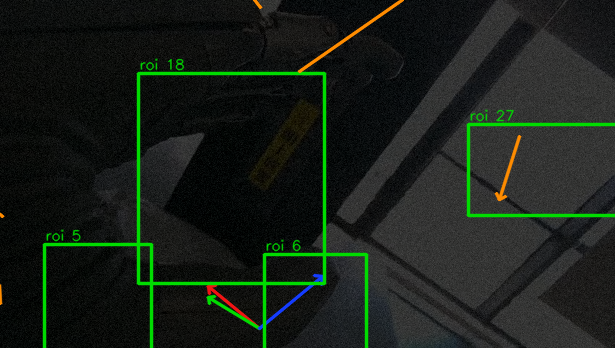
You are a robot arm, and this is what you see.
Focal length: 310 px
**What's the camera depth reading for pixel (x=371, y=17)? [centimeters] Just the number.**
22.9

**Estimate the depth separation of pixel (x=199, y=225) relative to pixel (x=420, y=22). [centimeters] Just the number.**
6.6

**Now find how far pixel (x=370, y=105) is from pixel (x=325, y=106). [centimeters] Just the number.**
3.4

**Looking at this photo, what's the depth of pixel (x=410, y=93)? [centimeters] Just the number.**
23.2

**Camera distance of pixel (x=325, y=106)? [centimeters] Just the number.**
24.4

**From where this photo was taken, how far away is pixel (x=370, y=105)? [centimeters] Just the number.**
23.8

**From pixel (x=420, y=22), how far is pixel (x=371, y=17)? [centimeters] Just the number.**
3.5

